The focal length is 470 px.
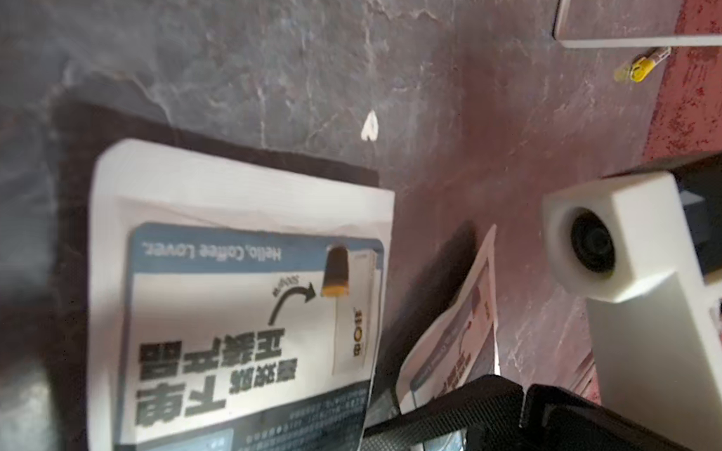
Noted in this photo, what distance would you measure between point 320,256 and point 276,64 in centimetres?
4.4

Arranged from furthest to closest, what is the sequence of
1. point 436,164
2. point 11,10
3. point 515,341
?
point 515,341, point 436,164, point 11,10

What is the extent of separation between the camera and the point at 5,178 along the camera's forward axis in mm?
69

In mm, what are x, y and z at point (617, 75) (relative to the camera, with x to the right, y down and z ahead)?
(203, -110, 420)

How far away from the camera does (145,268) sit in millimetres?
85

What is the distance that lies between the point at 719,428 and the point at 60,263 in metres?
0.175

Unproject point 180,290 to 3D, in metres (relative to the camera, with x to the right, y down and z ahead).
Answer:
(-0.036, 0.012, 0.090)

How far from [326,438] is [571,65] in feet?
0.869

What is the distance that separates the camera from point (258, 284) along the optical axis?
0.104m

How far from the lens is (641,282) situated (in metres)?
0.143

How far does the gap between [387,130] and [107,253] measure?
9.7cm

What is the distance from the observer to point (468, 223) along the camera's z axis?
0.226m

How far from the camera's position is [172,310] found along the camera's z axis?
8.9 cm

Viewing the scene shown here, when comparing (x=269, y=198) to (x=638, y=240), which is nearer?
(x=269, y=198)

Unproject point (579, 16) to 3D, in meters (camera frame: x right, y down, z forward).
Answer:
(0.122, -0.110, 0.299)

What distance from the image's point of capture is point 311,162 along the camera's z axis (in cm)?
12.8

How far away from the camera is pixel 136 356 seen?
0.084 metres

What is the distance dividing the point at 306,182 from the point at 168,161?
3.8cm

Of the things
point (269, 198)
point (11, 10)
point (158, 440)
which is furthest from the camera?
point (269, 198)

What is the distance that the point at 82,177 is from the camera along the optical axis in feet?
0.257

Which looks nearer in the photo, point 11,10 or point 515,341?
point 11,10

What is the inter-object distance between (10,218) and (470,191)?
18.3 cm
